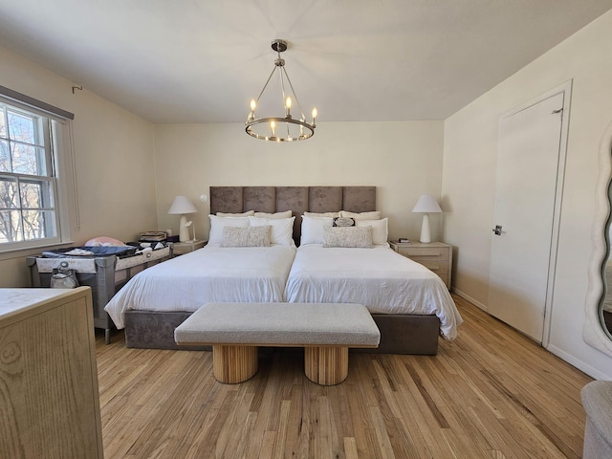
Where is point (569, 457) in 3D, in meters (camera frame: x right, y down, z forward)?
(1.23, 1.07, 1.15)

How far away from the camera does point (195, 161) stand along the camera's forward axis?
3.72m

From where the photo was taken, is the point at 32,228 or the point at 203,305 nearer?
the point at 203,305

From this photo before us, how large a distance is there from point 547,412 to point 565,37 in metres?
2.59

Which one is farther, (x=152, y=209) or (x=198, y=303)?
(x=152, y=209)

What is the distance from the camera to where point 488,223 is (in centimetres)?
270

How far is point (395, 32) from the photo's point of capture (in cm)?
177

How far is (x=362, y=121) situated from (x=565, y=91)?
6.93 ft

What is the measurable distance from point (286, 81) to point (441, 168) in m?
2.54

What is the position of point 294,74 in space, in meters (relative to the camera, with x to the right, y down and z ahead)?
(-0.11, -1.46, 2.31)

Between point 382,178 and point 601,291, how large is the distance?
8.05 ft

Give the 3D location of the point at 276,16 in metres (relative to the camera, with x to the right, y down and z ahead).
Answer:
(-0.20, -1.42, 1.64)

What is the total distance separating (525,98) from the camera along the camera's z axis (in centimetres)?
225

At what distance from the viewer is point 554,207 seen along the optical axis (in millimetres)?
1959

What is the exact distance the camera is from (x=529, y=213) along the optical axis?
7.15ft

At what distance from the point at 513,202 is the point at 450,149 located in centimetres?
137

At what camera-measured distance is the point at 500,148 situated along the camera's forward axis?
8.20 ft

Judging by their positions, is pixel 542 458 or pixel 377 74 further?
pixel 377 74

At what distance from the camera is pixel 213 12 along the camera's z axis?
1612mm

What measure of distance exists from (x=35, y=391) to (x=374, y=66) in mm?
2775

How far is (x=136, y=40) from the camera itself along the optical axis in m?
1.87

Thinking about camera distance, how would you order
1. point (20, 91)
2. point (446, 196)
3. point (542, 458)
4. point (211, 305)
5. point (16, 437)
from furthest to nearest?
1. point (446, 196)
2. point (20, 91)
3. point (211, 305)
4. point (542, 458)
5. point (16, 437)

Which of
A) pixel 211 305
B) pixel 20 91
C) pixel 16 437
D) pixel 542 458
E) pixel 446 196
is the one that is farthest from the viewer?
pixel 446 196
